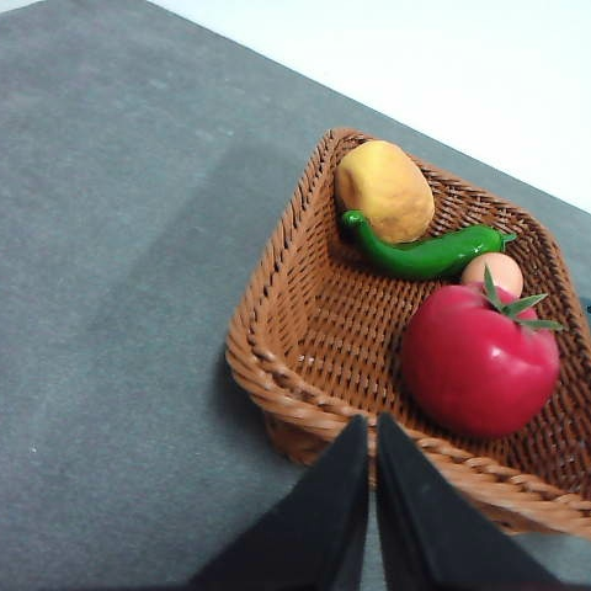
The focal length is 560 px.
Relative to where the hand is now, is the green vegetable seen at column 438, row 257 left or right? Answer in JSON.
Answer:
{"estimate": "right"}
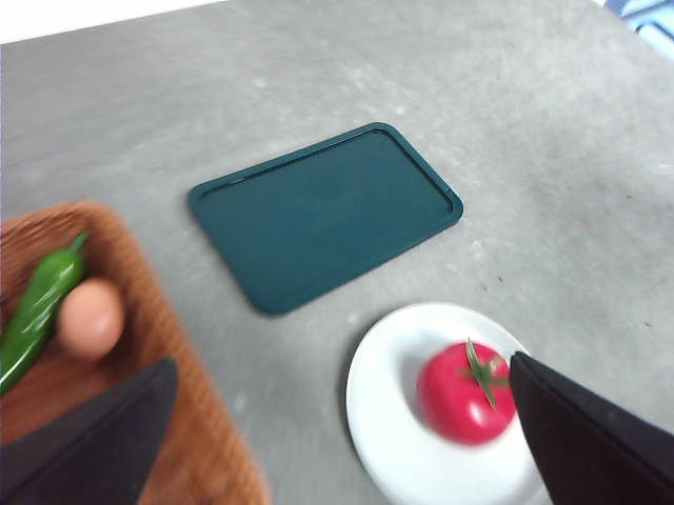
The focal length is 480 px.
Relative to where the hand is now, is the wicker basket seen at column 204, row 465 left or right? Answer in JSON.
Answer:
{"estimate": "left"}
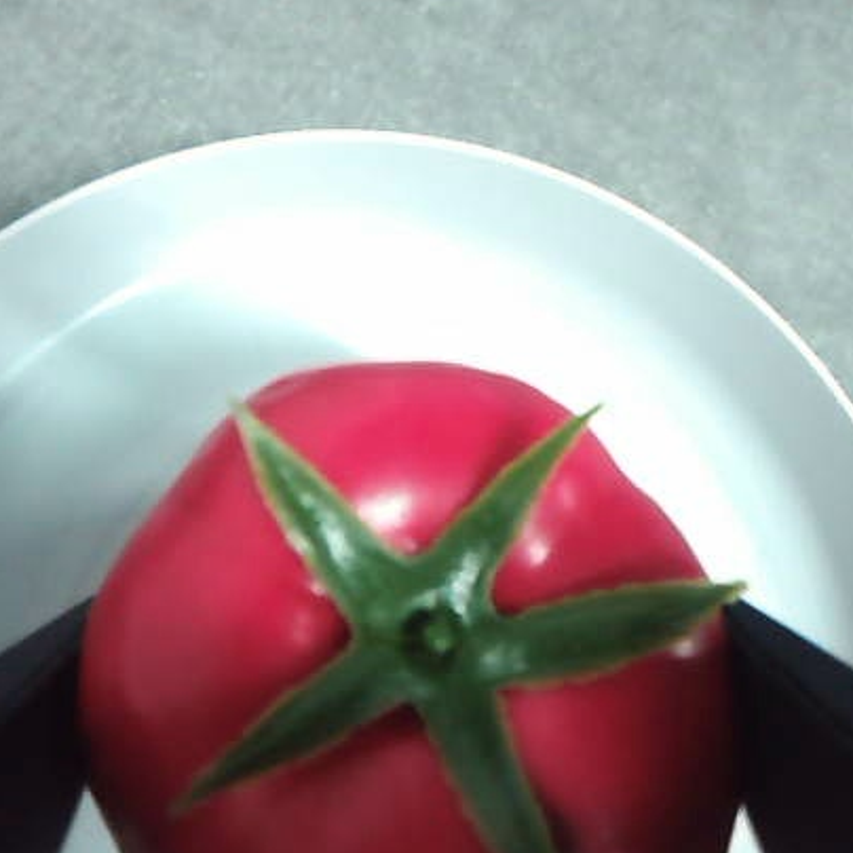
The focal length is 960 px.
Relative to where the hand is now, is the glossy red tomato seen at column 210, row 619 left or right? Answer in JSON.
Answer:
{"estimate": "left"}
